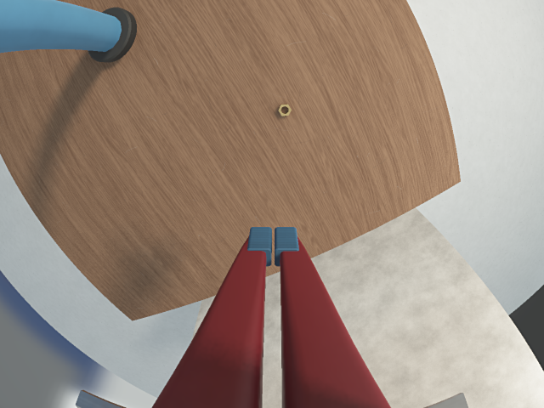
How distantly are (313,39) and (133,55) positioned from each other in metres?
0.263

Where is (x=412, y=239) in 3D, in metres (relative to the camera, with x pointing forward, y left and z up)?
(0.636, -0.425, -0.107)

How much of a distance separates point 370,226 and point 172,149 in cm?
36.0

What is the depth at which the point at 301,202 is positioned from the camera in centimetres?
38.5

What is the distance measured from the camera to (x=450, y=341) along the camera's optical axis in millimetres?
347

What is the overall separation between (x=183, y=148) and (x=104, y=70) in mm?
194

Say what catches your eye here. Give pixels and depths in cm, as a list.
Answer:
- nut (285,114): 31.4 cm

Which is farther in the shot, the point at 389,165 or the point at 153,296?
the point at 153,296

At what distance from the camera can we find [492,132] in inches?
44.62

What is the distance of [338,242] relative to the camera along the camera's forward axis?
1.388ft

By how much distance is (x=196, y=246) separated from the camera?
1.391ft

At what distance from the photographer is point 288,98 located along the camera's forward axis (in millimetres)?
311

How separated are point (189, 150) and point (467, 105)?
1.631m

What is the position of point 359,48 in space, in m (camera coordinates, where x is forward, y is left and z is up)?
(0.274, -0.123, 0.220)

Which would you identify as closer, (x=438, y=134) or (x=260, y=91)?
(x=260, y=91)

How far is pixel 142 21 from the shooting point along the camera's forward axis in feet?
0.807

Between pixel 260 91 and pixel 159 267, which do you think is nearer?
pixel 260 91

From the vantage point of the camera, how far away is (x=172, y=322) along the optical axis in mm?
1937
